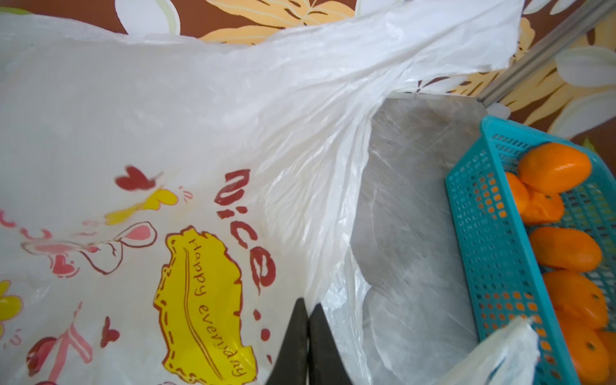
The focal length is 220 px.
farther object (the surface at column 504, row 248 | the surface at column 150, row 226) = surface at column 504, row 248
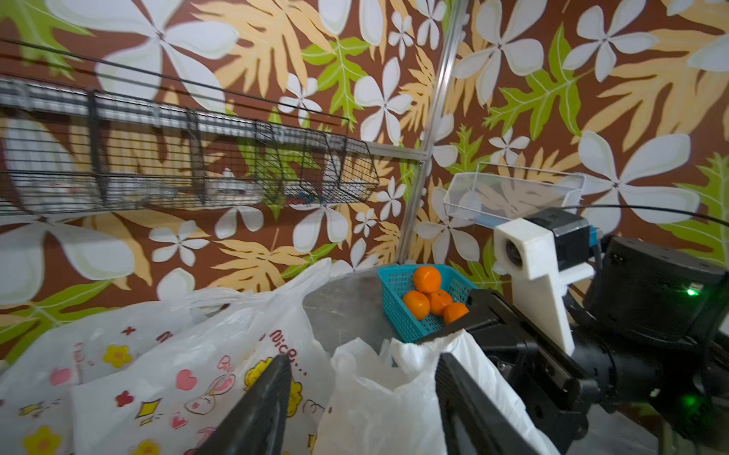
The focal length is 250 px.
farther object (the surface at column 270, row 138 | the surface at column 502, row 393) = surface at column 270, row 138
